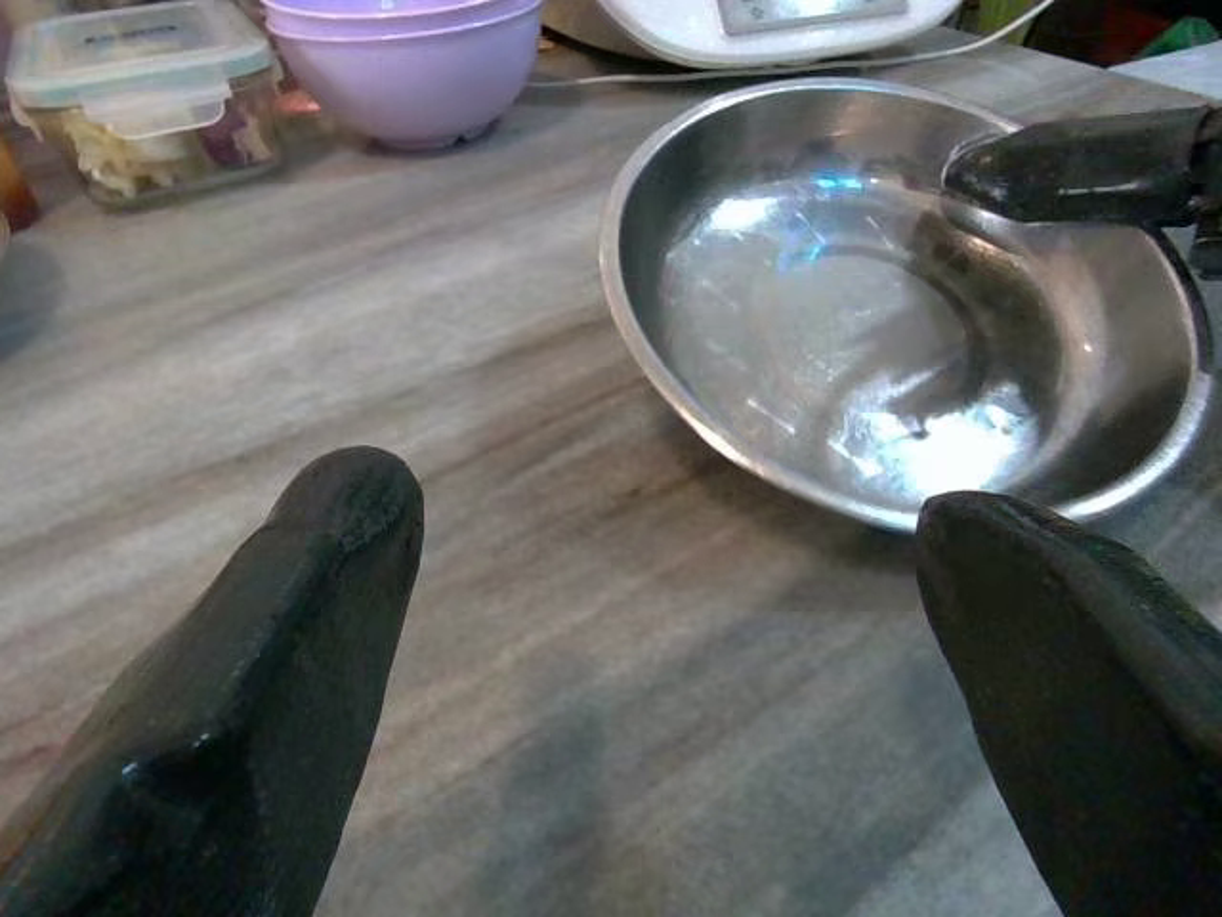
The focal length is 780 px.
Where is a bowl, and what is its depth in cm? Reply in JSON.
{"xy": [422, 90], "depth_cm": 36.7}
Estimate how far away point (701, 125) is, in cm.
22.6
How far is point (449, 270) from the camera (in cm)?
30.0
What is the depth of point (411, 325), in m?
0.271
